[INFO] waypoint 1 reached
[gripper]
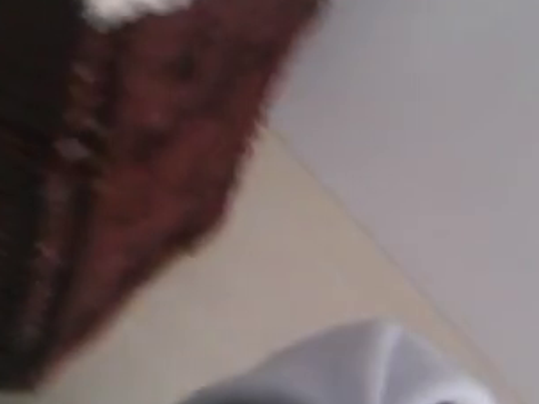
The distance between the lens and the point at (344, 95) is 24.5 inches.
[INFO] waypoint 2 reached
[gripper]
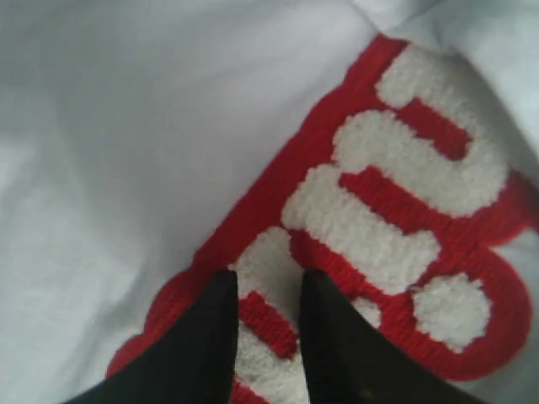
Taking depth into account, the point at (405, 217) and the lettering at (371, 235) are 0.4 inches apart.
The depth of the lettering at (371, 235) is 4.5 inches.
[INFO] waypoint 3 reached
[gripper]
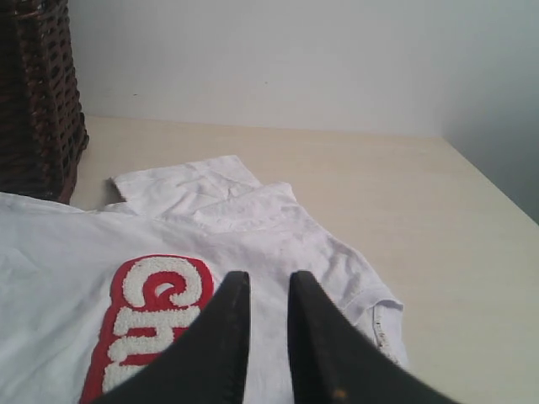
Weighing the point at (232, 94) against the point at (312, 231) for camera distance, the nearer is the point at (312, 231).
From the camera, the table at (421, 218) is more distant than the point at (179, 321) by 6.8 inches.
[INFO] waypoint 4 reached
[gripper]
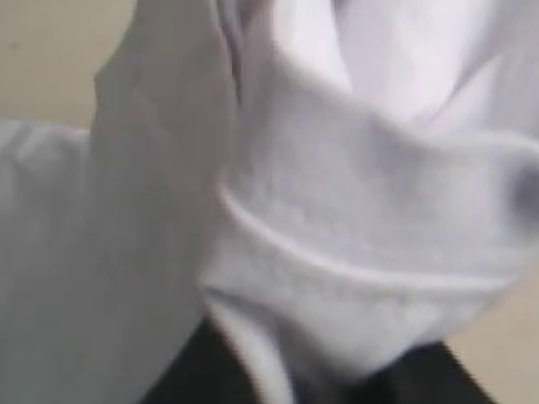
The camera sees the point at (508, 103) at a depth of 4.8 inches.
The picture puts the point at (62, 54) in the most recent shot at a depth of 15.5 inches.
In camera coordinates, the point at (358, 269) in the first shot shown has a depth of 25.6 inches.
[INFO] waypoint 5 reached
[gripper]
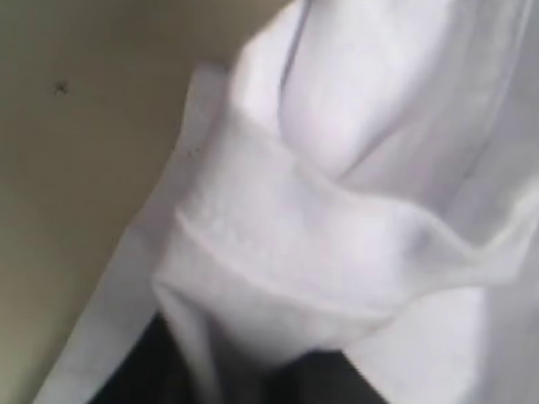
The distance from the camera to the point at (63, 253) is 11.9 inches.
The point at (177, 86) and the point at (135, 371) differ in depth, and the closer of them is the point at (135, 371).
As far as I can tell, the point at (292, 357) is 3.7 inches from the camera.
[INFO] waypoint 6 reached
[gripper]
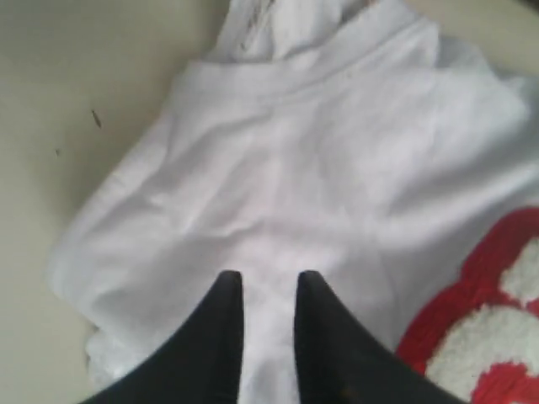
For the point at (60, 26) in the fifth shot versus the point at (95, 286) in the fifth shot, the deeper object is the point at (60, 26) in the fifth shot.
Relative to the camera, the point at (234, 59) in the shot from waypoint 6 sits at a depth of 8.9 inches.
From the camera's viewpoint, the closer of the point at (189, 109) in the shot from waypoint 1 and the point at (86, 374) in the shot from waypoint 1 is the point at (189, 109) in the shot from waypoint 1.
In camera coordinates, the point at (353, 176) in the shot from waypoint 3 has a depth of 21.9 inches.
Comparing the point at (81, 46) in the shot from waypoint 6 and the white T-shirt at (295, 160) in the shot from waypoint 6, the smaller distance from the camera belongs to the white T-shirt at (295, 160) in the shot from waypoint 6.
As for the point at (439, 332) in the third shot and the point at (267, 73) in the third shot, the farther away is the point at (267, 73) in the third shot.
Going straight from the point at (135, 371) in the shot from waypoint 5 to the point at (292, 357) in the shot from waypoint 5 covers 0.8 inches.
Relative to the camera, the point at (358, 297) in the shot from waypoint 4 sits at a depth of 3.9 inches.
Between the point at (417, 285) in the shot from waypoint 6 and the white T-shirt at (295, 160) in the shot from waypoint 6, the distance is 3.2 inches.
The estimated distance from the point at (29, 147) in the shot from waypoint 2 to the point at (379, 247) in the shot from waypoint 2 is 4.2 inches.
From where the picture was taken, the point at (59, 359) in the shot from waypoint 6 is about 8.8 inches away.
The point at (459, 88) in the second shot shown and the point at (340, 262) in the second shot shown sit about 2.3 inches from each other.
